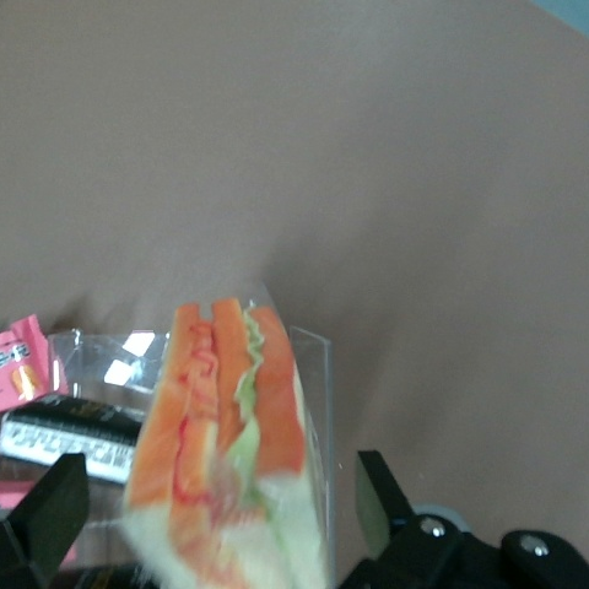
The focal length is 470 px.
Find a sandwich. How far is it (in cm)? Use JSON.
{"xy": [221, 512], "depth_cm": 12.2}
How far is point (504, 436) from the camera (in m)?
0.373
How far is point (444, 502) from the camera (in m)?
0.372
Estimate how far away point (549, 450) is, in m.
0.373
